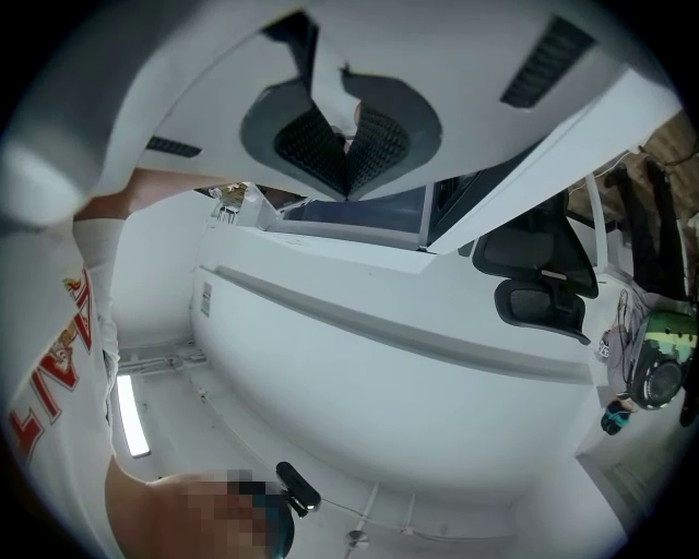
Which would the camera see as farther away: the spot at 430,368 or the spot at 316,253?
My answer is the spot at 430,368.
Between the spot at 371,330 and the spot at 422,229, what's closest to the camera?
The nearer one is the spot at 422,229.
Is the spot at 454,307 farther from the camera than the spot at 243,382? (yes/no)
no
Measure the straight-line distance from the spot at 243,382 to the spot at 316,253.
About 2281 millimeters apart.
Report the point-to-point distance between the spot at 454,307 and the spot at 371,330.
Best guess: 695 millimeters.
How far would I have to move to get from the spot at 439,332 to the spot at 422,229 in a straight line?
Roughly 1195 millimeters in a straight line.
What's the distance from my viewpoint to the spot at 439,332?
About 1162 millimeters.
